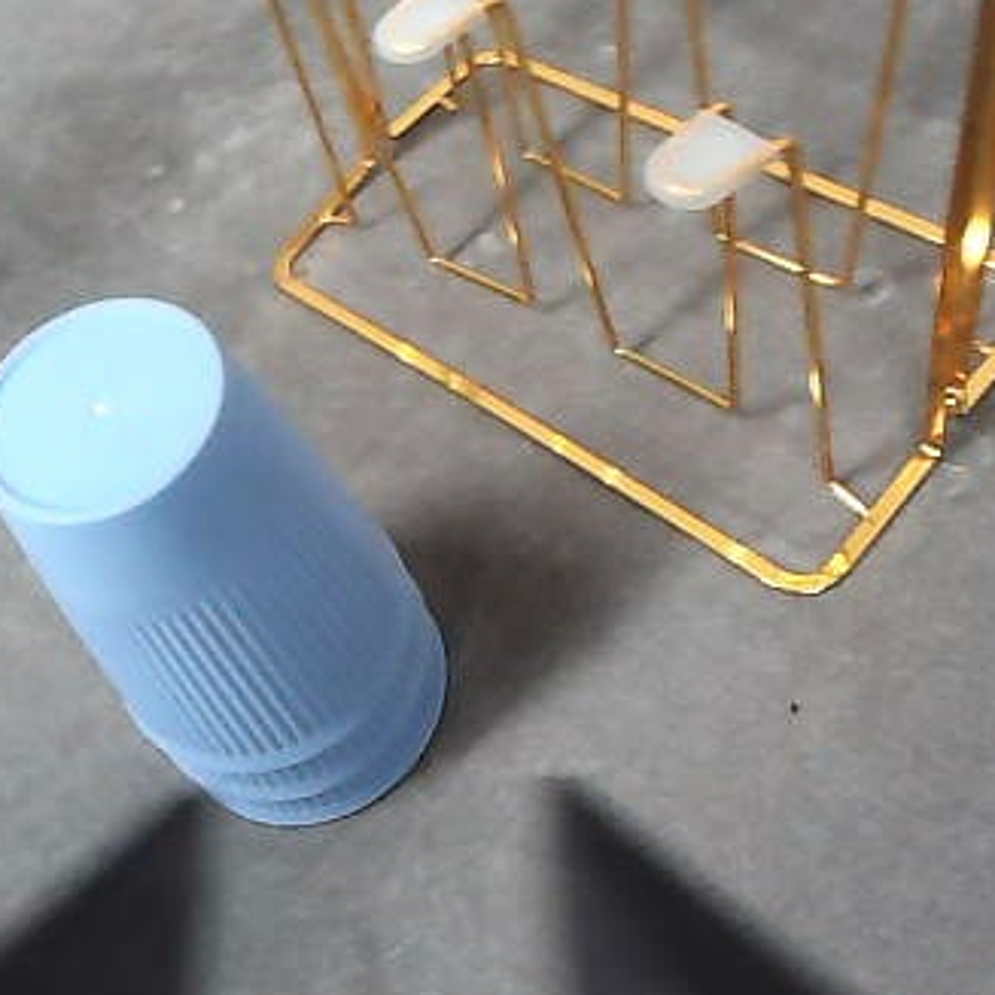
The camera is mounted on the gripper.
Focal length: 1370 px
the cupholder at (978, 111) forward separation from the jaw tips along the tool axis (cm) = 19.8
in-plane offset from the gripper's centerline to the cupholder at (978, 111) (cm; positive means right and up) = (12.8, 4.3)
